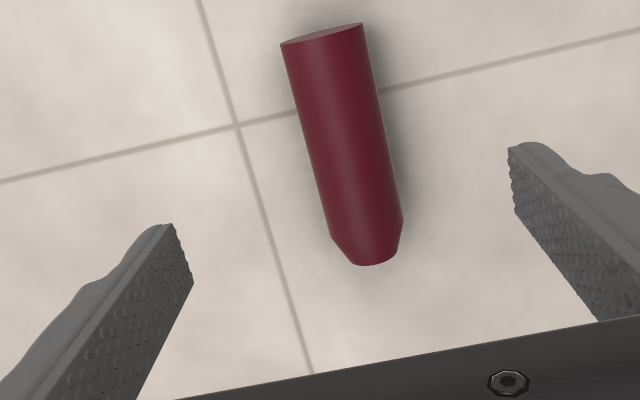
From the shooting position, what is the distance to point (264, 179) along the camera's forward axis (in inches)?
10.90

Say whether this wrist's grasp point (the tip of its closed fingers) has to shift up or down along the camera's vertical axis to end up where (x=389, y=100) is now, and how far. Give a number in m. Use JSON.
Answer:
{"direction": "up", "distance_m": 0.053}

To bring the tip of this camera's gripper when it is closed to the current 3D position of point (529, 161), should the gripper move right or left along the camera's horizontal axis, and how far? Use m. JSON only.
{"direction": "right", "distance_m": 0.052}

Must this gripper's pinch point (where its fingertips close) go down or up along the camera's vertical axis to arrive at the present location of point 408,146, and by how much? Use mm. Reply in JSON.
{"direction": "up", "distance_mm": 32}

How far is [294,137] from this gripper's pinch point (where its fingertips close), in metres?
0.093

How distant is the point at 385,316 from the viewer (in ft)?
0.994

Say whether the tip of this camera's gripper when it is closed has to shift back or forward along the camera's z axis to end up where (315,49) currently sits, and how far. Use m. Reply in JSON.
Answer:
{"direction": "forward", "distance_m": 0.033}

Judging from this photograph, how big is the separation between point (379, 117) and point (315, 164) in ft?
0.112

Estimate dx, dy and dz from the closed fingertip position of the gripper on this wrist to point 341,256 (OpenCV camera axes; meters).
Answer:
(0.004, 0.023, 0.105)

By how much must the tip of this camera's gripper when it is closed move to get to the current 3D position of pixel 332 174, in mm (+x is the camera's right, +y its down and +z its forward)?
(-2, -17, 54)

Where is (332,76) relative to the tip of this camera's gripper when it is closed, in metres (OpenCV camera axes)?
(-0.002, -0.055, 0.037)

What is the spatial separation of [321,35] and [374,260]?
102 mm

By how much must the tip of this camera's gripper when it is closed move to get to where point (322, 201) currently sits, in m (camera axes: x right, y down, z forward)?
(-0.006, -0.006, 0.068)

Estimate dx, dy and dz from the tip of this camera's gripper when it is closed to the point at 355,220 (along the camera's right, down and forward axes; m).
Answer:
(0.008, 0.003, 0.059)

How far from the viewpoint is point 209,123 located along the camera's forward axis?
26.8 centimetres

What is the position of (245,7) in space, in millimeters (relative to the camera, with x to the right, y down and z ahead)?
(-33, -85, 248)

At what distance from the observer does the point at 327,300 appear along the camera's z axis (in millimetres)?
301

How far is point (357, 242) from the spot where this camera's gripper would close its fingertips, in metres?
0.065

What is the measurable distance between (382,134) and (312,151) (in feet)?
0.102

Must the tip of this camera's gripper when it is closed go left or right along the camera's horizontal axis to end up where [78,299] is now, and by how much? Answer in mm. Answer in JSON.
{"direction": "left", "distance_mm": 70}
